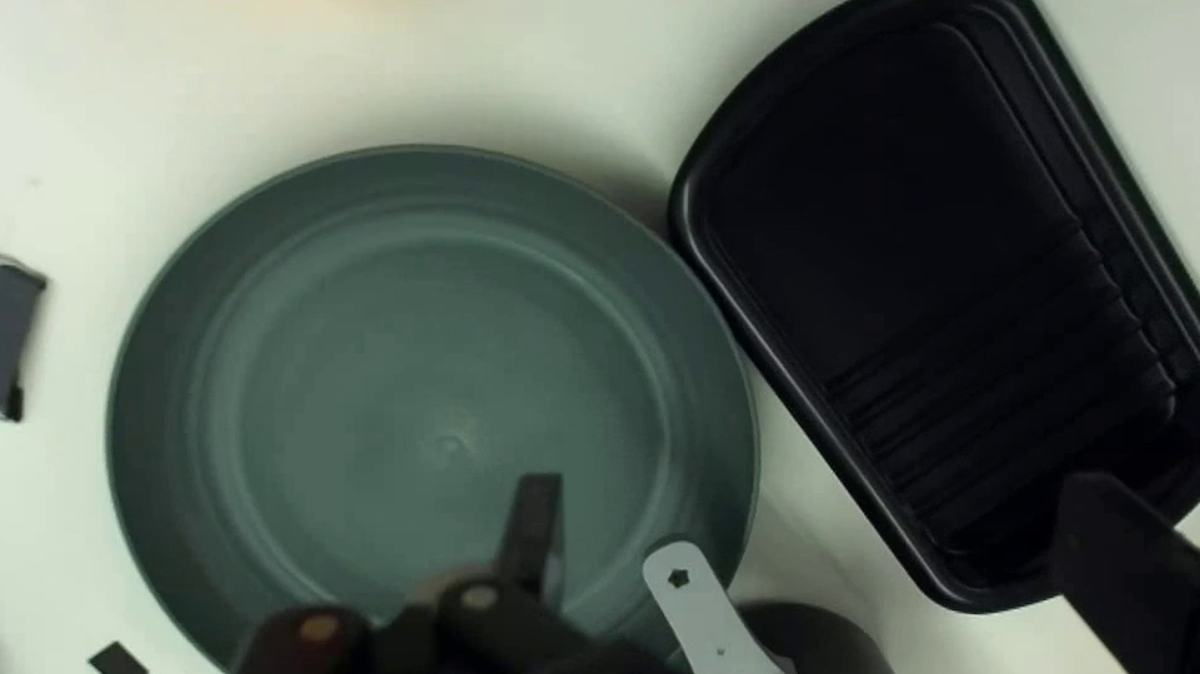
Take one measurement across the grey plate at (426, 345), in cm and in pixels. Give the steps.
Actual size: about 24.4 cm
Opposite edges: (108, 411), (752, 395)
Apparent size = sqrt((752 - 108)^2 + (411 - 395)^2) = 644 px
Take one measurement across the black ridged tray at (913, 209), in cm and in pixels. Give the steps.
Actual size: about 15.3 cm
Opposite edges: (782, 400), (1137, 186)
Apparent size = sqrt((1137 - 782)^2 + (400 - 186)^2) = 415 px
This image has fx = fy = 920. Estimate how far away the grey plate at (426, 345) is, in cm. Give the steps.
Distance = focal length * actual size / apparent size = 920 * 24.4 / 644 = 34.9 cm
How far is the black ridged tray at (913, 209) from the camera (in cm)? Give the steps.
Distance = focal length * actual size / apparent size = 920 * 15.3 / 415 = 33.9 cm
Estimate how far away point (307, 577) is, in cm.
39.8
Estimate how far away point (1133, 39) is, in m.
0.35
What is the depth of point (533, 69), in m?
0.35
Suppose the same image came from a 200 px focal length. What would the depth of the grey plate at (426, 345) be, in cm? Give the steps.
Distance = focal length * actual size / apparent size = 200 * 24.4 / 644 = 7.6 cm
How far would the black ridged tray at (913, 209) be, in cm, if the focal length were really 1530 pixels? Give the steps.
Distance = focal length * actual size / apparent size = 1530 * 15.3 / 415 = 56.4 cm
